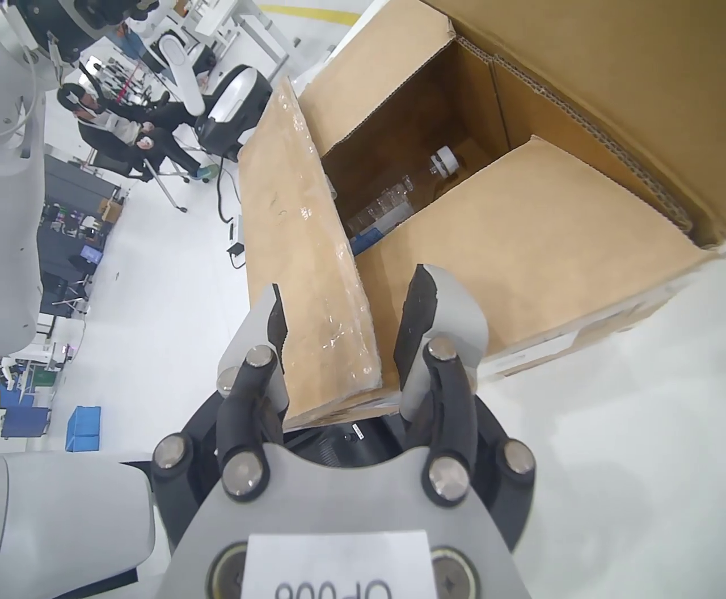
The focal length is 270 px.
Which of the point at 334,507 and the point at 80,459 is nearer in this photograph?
the point at 334,507

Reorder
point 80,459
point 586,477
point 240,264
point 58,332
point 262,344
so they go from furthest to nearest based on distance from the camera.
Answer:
point 58,332
point 240,264
point 80,459
point 586,477
point 262,344

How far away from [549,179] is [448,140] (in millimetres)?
189

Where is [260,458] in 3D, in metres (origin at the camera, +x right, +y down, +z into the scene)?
(-0.019, 0.035, 0.059)

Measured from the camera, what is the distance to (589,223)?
0.363 ft

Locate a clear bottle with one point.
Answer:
[397,199]

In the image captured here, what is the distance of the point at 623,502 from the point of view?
0.550ft

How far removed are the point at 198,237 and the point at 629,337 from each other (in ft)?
8.364

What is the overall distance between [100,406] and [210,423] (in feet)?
11.019

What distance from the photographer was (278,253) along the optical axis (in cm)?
19.6

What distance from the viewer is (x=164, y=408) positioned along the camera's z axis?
1.798 meters

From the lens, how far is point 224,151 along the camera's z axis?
2.052 m

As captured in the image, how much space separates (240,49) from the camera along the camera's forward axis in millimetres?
2973

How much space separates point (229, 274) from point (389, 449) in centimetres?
152.2

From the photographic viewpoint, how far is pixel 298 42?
7.035 feet

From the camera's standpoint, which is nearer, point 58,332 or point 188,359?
point 188,359

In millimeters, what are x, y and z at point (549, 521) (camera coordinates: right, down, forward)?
(155, 172, 191)

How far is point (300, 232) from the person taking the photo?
0.596 feet
